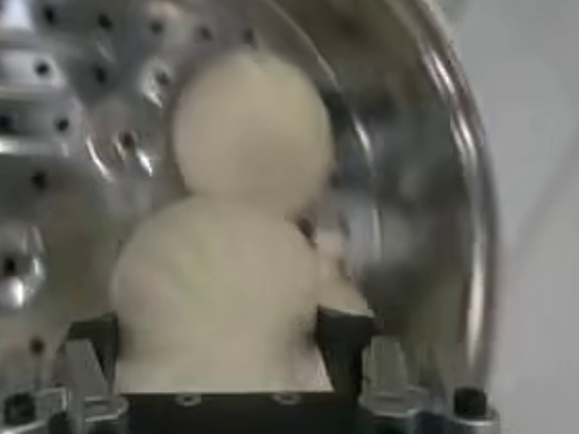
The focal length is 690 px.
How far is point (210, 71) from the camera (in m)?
0.311
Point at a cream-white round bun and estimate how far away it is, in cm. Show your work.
Position in the image: (252, 127)
Edge pixels: (178, 110), (333, 148)
Size in pixels = √((333 - 178)² + (148 - 110)²) = 160 px
Real size ≈ 7.2 cm
Distance from the camera = focal length · real size / size in pixels = 690 · 7.2 / 160 = 31.1 cm
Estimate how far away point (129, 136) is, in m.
0.307
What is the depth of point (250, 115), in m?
0.295
